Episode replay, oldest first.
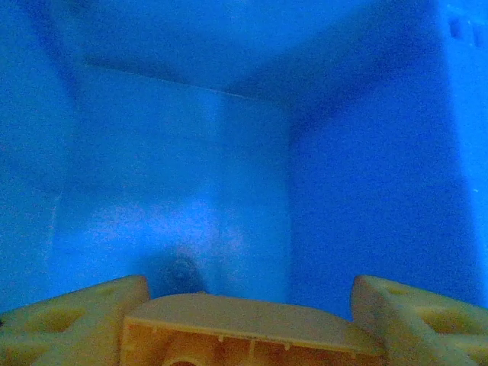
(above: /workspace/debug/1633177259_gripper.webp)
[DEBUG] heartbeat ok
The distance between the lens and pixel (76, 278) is 14.2 centimetres.
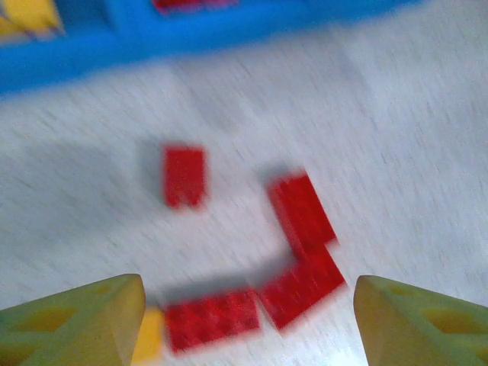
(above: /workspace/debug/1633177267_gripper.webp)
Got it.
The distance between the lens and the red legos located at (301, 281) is 22.1 centimetres.
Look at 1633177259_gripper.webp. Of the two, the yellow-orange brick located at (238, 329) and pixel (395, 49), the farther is pixel (395, 49).
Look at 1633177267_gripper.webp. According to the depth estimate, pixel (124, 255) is 21.9 centimetres from the camera.
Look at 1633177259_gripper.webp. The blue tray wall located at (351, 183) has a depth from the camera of 13.4 centimetres.
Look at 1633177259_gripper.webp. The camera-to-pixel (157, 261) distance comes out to 15.4 centimetres.
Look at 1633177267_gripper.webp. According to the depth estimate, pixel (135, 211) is 22.8 centimetres from the camera.
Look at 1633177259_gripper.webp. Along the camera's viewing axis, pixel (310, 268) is 15.6 centimetres out.
